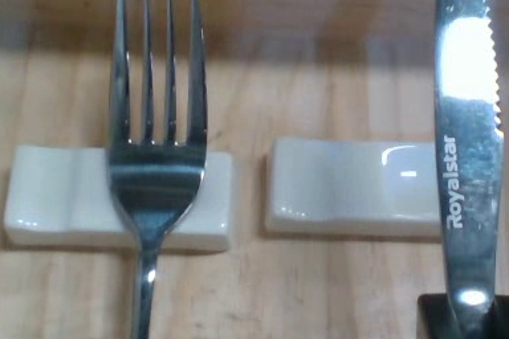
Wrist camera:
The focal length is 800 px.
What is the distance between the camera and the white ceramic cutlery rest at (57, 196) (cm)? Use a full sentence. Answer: From the viewpoint of this photo, the white ceramic cutlery rest at (57, 196) is 26.8 cm away.
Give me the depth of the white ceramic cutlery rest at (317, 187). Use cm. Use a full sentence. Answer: Looking through the camera, the white ceramic cutlery rest at (317, 187) is about 27.9 cm away.
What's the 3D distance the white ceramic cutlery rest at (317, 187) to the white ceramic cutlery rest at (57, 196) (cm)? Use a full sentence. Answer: distance from the white ceramic cutlery rest at (317, 187) to the white ceramic cutlery rest at (57, 196) is roughly 8.7 cm
